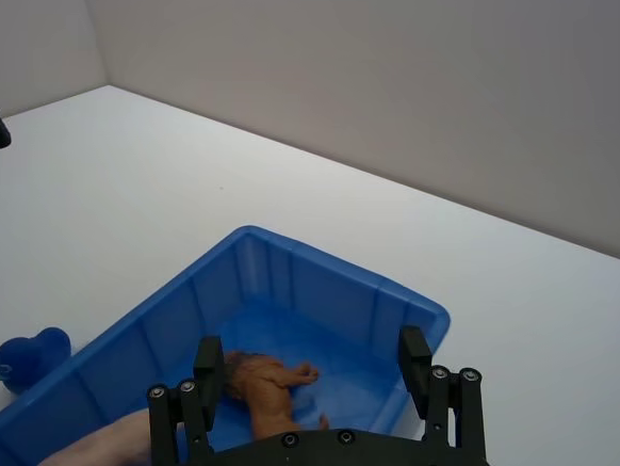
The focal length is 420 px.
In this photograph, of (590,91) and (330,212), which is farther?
(330,212)

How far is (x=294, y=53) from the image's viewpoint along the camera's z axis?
0.534m

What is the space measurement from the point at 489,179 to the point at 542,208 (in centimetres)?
6.1

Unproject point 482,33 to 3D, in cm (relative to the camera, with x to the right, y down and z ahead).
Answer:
(16.2, -18.9, 40.0)

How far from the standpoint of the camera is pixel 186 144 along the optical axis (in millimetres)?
609

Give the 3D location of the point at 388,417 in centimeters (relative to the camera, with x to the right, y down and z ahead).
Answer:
(4.1, 9.6, 21.8)

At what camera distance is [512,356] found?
13.00 inches

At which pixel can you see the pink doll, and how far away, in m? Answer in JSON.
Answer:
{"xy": [98, 449], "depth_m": 0.223}

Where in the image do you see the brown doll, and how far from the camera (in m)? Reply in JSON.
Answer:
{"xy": [268, 380], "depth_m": 0.274}

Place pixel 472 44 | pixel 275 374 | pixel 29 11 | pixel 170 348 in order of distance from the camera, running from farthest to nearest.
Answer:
pixel 29 11 > pixel 472 44 > pixel 170 348 > pixel 275 374

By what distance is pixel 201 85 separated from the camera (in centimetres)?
66.8

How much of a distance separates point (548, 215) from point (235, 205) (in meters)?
0.343

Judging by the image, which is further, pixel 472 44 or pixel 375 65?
pixel 375 65

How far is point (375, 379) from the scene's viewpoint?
1.021 ft

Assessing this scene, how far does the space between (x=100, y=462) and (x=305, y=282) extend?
17.8 centimetres

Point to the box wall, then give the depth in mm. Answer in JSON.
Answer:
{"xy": [79, 387], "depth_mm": 244}

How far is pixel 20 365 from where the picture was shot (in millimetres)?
287

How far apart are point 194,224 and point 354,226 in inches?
6.95

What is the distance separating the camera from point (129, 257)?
420mm

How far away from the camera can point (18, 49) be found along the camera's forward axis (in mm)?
671
